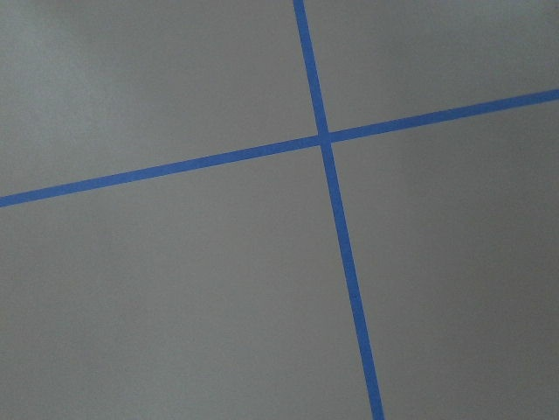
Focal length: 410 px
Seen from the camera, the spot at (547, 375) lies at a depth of 34.9 cm.
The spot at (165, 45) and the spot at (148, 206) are 15.8 cm apart.
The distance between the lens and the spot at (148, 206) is 38.6 cm.
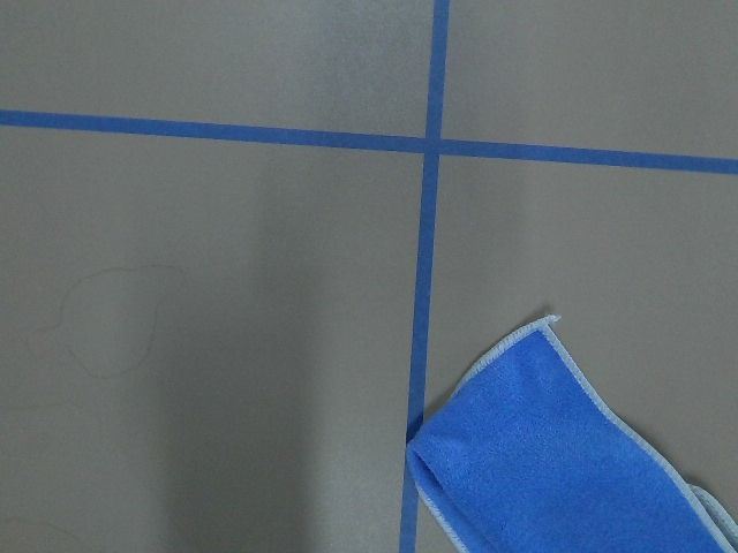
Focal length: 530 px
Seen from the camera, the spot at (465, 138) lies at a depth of 34.7 cm.
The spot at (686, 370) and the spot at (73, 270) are 39.8 cm apart.
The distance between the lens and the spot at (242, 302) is 34.0 cm.
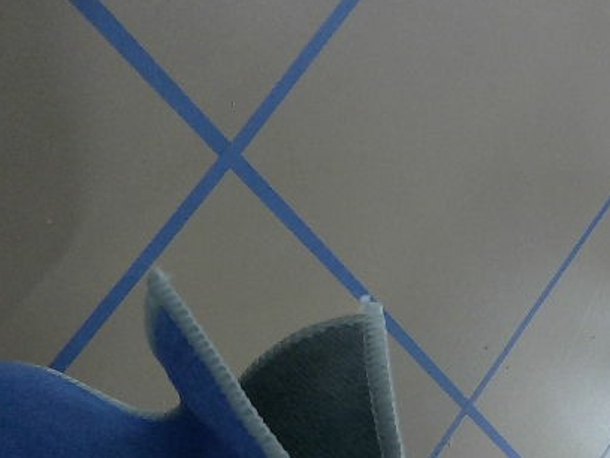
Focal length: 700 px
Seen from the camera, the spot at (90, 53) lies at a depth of 32.2 cm.
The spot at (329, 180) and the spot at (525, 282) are 29.0 cm apart.
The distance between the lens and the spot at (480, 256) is 58.6 cm.
